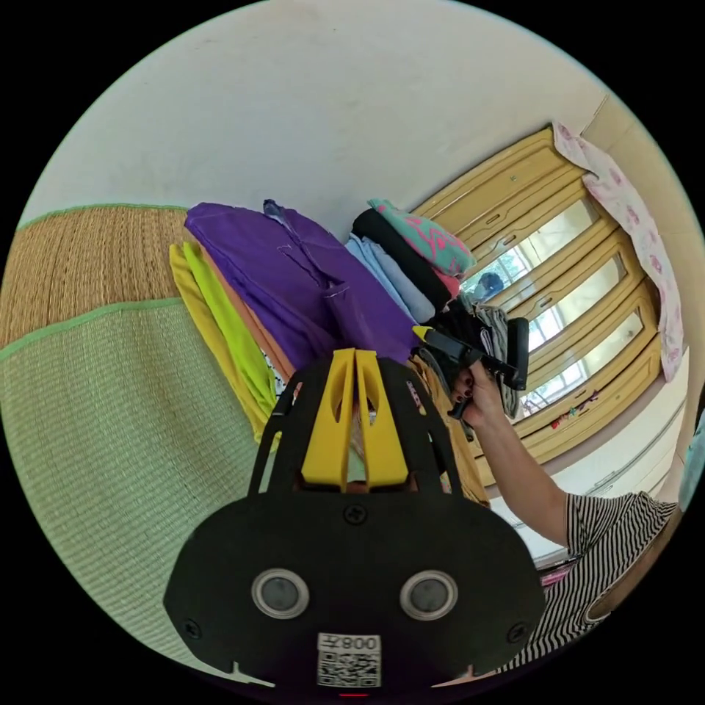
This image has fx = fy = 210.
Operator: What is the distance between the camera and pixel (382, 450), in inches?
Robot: Maybe 2.8 in.
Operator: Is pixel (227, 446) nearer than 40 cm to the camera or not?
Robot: Yep
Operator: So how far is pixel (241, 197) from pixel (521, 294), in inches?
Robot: Close to 42.9 in.
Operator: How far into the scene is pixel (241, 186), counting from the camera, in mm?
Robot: Its depth is about 331 mm.
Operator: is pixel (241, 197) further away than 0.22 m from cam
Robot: Yep
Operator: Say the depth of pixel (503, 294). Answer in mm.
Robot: Roughly 765 mm.
